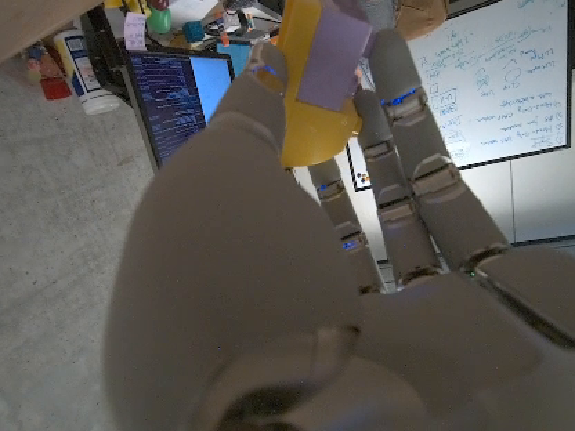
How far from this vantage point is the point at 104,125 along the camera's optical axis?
1.22 m

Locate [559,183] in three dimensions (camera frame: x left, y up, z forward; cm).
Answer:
(-172.9, 18.9, 194.4)

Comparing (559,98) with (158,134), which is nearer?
(158,134)

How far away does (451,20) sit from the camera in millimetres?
1621

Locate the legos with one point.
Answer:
(315, 72)

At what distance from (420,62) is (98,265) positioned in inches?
71.65

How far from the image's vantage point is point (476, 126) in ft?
5.73

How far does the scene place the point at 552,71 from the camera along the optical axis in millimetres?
1569

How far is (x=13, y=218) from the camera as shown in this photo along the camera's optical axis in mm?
874

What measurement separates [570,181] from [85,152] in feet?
8.67

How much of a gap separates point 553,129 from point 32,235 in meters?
2.36

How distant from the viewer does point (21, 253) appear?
87.7 cm

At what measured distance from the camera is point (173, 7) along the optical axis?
969mm

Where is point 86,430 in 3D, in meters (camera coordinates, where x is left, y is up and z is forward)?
(0.635, -0.624, 0.962)

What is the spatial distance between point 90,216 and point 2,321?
0.39 m

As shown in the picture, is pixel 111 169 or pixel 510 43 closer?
pixel 111 169

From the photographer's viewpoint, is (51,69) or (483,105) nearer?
(51,69)

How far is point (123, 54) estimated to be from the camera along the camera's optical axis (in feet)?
2.41
